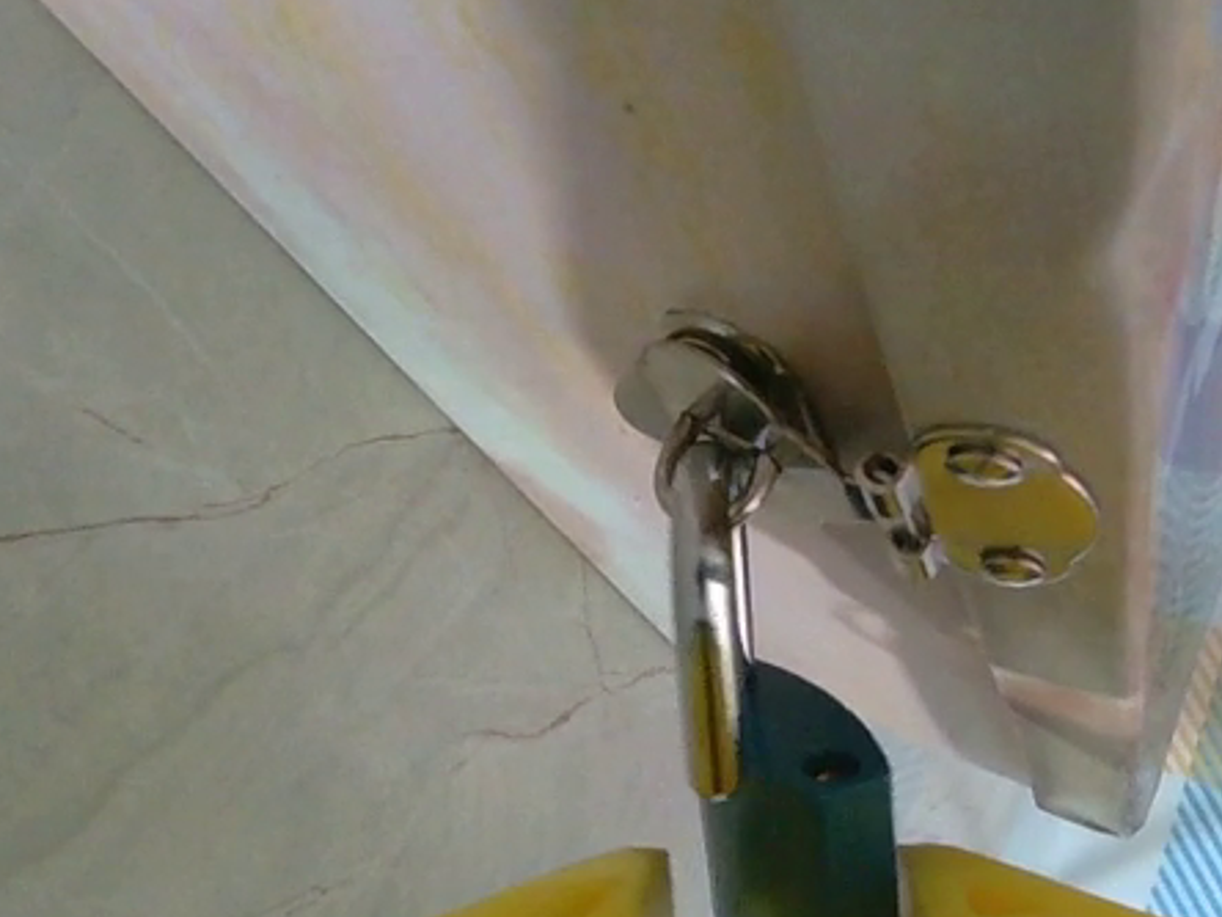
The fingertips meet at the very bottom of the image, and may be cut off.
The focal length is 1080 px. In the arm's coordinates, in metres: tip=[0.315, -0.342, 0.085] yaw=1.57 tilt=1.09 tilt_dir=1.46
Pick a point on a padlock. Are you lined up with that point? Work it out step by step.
Padlock: pixel (802, 863)
Where the gripper would land if lowered vertically: (262, 675)
Error right in the image ≈ -0.004 m
Error up in the image ≈ 0.012 m (measured in the arm's xy plane; from this camera angle, the point appears below the landing spot)
Image right, in the arm's axes = (cos(yaw), sin(yaw)) = (cos(1.57), sin(1.57)) = (0.001, 1.000)
Image up, in the arm's axes = (-sin(yaw), cos(yaw)) = (-1.000, 0.001)
Move = error right · image right + error up · image up = -0.004 · (0.001, 1.000) + 0.012 · (-1.000, 0.001) = (-0.012, -0.004) m
New position = tip + move = (0.315, -0.342) + (-0.012, -0.004) = (0.303, -0.346) m
Distance to move = √((-0.012)² + (-0.004)²) = 0.013 m
Lined up (within 0.02 m)? 0.013 < 0.02, so yes
